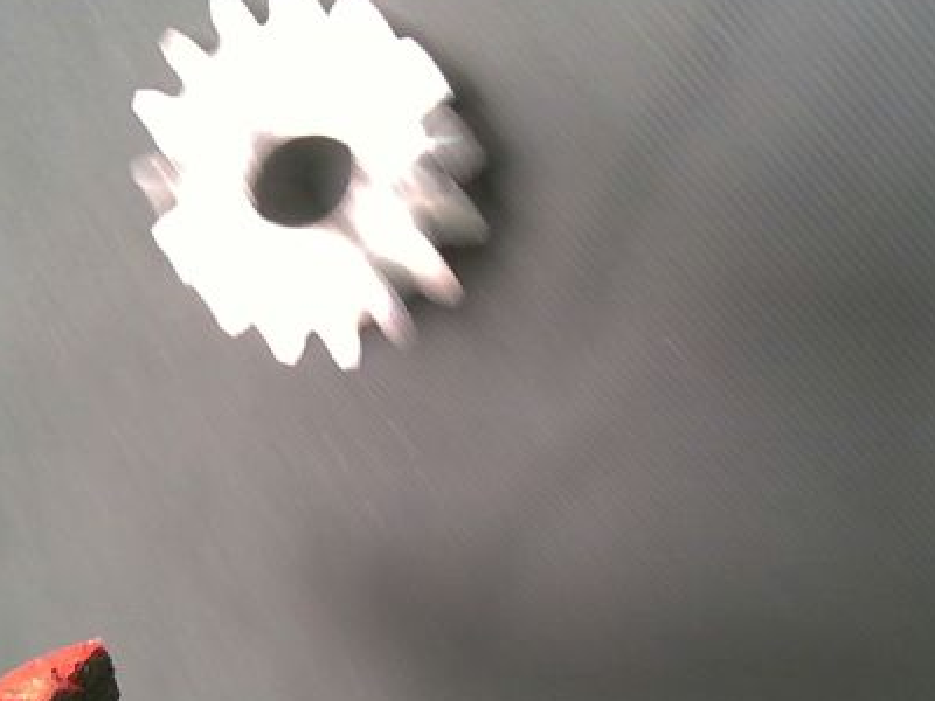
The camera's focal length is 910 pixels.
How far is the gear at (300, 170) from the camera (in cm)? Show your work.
True span ≈ 4.2 cm
Endpoints: (173, 264), (438, 71)
Span in the image = √((438 − 173)² + (264 − 71)²) = 328 px
Depth = focal length × true span ÷ span in the image = 910 × 4.2 ÷ 328 = 11.7 cm
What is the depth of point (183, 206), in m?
0.115
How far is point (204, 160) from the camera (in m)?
0.112
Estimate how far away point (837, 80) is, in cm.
11.7
